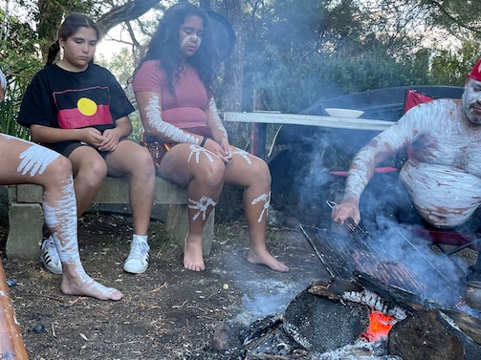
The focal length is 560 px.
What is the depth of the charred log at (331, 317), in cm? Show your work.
Opposite edges: (285, 309), (365, 330)
Real span ≈ 32.3 cm
Span in the image = √((365 − 285)² + (330 − 309)²) = 83 px
Depth = focal length × real span ÷ span in the image = 560 × 32.3 ÷ 83 = 217.9 cm
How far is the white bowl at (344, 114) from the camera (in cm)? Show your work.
Opposite edges: (325, 112), (362, 115)
Real span ≈ 27.0 cm
Span in the image = √((362 − 325)² + (115 − 112)²) = 37 px
Depth = focal length × real span ÷ span in the image = 560 × 27.0 ÷ 37 = 408.6 cm
